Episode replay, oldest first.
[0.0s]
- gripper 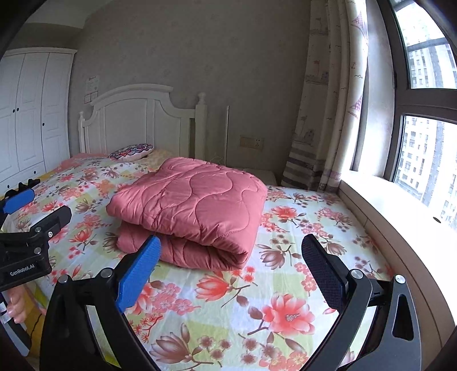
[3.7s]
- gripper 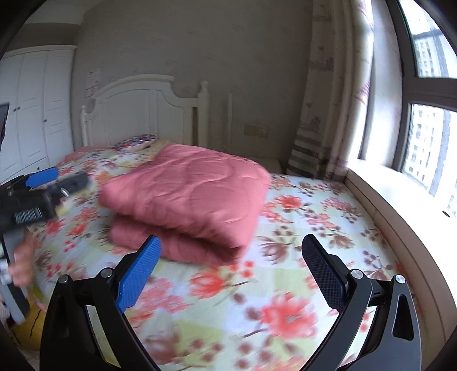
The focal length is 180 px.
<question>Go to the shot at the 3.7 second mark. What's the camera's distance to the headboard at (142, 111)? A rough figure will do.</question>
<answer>Its depth is about 128 centimeters.</answer>
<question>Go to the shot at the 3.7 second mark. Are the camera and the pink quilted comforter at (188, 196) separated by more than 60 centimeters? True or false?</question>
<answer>false</answer>
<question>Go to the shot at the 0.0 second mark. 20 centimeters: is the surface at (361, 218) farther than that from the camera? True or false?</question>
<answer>true</answer>
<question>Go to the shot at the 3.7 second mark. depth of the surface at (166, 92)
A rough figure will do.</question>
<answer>It's 118 centimeters away.</answer>
